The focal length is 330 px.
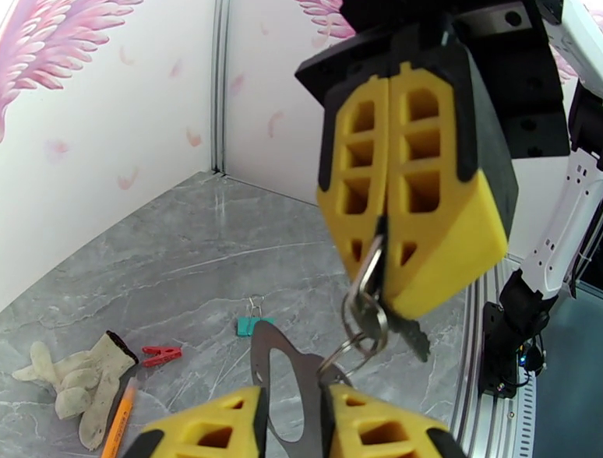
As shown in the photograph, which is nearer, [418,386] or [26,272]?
[418,386]

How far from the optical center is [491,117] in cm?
7.6

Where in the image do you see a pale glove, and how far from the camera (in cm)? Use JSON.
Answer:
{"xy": [79, 372], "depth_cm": 29.8}

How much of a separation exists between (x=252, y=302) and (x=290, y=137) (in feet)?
1.521

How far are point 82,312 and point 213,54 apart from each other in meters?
0.690

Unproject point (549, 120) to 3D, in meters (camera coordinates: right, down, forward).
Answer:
(0.090, -0.040, 0.086)

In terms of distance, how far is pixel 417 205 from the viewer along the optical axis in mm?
82

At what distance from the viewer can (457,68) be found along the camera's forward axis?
7.2 cm

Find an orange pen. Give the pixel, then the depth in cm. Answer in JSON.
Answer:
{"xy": [118, 420], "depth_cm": 28.2}

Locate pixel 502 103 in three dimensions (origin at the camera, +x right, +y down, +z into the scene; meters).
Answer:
(0.075, -0.047, 0.096)

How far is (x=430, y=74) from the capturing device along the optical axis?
79 mm

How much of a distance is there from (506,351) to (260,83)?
78.9 centimetres

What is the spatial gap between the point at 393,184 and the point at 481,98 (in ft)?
0.115

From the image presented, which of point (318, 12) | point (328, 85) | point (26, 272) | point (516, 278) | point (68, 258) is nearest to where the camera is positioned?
point (328, 85)

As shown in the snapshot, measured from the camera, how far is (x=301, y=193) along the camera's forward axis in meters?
0.857

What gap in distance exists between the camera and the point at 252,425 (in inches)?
2.60

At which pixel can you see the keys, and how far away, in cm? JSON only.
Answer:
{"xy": [366, 311], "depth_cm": 7.9}

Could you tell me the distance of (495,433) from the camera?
30.9 centimetres

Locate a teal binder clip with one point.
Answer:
[250,325]

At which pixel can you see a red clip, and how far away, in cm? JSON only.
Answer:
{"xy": [161, 354], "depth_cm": 37.6}

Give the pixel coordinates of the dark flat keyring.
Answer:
[262, 364]

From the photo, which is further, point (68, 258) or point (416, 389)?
point (68, 258)

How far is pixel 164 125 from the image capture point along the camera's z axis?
0.698m
